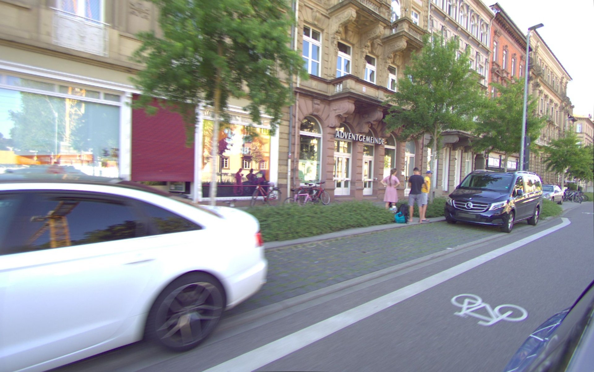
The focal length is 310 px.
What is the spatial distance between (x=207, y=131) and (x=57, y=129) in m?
4.43

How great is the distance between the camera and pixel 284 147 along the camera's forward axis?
13386 mm

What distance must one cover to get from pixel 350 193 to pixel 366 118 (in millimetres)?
3934

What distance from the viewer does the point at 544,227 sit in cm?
1051

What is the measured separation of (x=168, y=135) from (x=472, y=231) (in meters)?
10.0

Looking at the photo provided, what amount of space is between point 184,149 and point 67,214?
7.62 meters

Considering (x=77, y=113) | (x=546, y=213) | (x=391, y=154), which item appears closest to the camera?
(x=77, y=113)

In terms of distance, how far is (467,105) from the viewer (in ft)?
39.3

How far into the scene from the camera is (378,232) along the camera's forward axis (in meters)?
8.13

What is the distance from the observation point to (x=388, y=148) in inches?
801

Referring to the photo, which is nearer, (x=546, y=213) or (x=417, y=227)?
(x=417, y=227)

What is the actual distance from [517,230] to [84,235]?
11.5 metres

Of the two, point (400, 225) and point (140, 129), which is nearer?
point (400, 225)

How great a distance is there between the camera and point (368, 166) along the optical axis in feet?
59.2

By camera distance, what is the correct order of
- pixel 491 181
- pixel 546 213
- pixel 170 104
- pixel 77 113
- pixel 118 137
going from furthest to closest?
pixel 546 213 > pixel 491 181 > pixel 118 137 > pixel 77 113 > pixel 170 104

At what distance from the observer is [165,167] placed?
1039 cm

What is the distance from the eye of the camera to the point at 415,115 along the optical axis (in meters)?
12.3

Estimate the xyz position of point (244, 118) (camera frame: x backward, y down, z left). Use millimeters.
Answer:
(-12384, -2461, 1973)

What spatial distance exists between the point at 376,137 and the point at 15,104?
15.1 metres

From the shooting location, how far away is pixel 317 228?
24.2 ft

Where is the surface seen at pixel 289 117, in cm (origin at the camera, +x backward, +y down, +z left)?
(-1346, -273, 14)

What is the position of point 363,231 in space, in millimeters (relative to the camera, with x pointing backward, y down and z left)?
(-7814, 1201, -1791)

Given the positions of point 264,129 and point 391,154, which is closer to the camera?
point 264,129
